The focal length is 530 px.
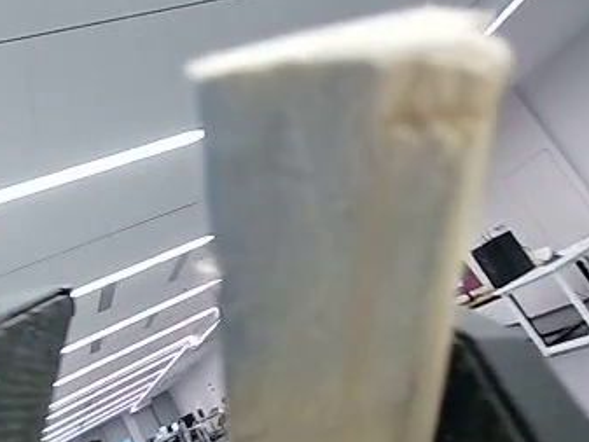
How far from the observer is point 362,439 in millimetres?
68

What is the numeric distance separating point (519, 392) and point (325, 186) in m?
0.035

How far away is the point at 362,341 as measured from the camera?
6.2cm

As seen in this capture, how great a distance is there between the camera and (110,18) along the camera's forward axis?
215.9 centimetres

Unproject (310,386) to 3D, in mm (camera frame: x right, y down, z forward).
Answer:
(2, 21, 65)

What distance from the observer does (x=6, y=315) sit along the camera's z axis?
6.4 centimetres

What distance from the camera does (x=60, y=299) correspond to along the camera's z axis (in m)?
0.072

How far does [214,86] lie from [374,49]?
16 mm

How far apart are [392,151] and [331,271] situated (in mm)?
15

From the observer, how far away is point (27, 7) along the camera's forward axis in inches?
76.08

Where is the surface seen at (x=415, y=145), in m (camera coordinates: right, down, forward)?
(0.011, -0.007, 0.051)

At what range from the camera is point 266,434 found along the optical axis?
6.7 cm

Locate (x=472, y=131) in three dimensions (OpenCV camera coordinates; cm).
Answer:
(1.8, -0.9, 5.7)

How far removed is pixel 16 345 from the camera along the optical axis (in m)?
0.061

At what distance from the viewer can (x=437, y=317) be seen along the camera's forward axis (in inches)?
2.44
